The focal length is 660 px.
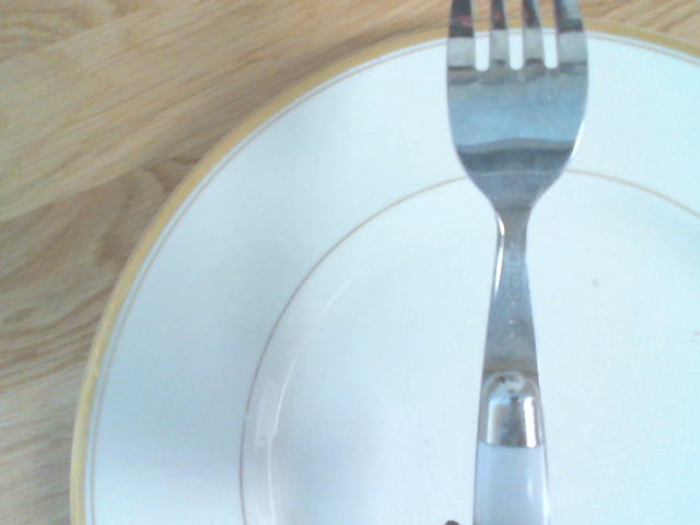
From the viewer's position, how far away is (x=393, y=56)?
18.7cm

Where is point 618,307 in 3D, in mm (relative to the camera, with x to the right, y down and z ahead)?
(78, 15, 195)

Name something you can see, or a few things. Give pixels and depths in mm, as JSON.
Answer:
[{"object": "plate", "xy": [273, 361], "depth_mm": 187}, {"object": "desk", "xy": [98, 131], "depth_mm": 209}]

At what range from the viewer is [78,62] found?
0.696 feet

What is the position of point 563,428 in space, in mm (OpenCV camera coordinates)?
(60, 49, 190)

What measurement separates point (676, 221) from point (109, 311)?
0.161m

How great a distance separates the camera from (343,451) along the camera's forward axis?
0.188 metres

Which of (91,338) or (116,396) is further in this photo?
(91,338)

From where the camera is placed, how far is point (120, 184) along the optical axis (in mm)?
207

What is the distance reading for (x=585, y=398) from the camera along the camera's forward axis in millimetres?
191

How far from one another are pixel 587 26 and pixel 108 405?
6.65 inches

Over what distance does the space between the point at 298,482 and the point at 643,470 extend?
97 millimetres

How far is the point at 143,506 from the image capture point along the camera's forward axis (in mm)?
174

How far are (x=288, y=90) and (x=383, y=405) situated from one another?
93mm

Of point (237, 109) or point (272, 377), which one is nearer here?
point (272, 377)

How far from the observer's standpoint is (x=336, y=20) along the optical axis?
8.43 inches

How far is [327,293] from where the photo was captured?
0.191 metres
